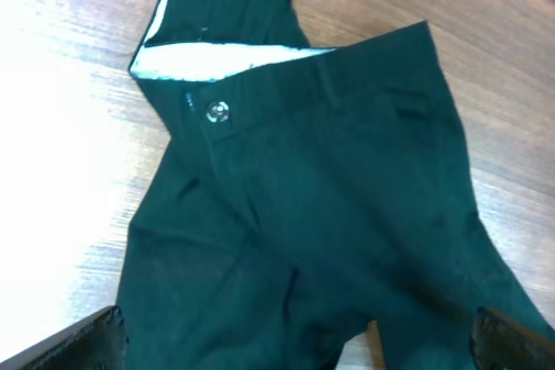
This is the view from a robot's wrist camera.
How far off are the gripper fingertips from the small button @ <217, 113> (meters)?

0.228 m

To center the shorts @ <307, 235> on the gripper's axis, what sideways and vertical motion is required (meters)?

right by 0.005 m, then down by 0.099 m

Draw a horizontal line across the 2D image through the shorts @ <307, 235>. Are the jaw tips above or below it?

below

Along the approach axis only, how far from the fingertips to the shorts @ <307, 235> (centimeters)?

20.4 cm

